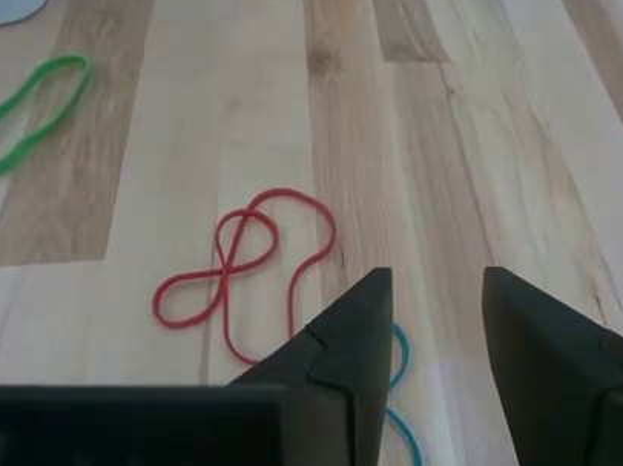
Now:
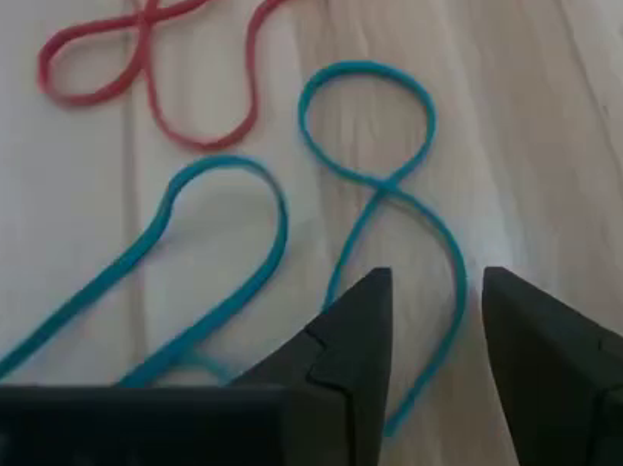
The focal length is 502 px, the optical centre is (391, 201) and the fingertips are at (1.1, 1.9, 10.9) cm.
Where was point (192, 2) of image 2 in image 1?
[257, 261]
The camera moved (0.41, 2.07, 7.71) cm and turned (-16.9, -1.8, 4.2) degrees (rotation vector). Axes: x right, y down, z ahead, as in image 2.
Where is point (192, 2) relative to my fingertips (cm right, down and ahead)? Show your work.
In image 1: (257, 261)
Lens distortion: small
Without the rotation = (257, 261) rotated by (16.9, 1.8, -4.2) degrees = (272, 121)
Parallax in y = 121 - 2 = 119 px
Pixels from centre = 121 - 201 = -80 px
Depth = (focal length * move down - pixels from centre * move ahead) / parallax = (502 * 2.07 - (-80) * 7.71) / 119 = (1039.14 - (-616.8)) / 119 = 1655.94 / 119 = 13.9 cm
Right of the camera = (x - centre x) * depth / focal length = (192 - 391) * 13.9 / 502 = -5.5 cm
Down from the camera = (y - centre y) * depth / focal length = (2 - 201) * 13.9 / 502 = -5.5 cm
Offset = (right, down, depth) - fingertips = (-5.5, -5.5, 13.9) - (1.1, 1.9, 10.9) = (-6.6, -7.4, 3.0) cm
If I closed now, would that point be between the fingertips? no
